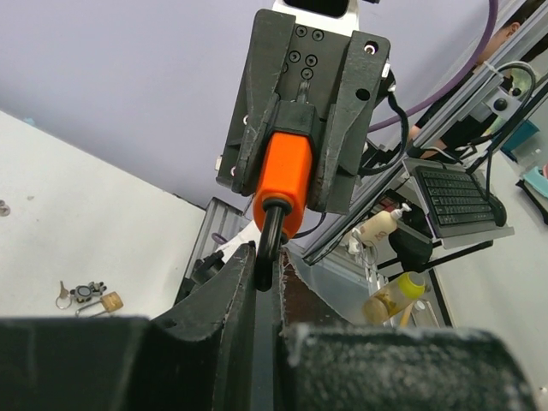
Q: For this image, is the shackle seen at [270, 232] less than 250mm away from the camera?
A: Yes.
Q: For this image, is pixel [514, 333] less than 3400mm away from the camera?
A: Yes.
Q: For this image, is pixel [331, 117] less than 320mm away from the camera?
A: Yes.
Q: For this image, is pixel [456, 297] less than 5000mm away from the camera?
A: Yes.
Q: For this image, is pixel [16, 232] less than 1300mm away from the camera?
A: Yes.
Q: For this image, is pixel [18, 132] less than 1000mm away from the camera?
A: Yes.
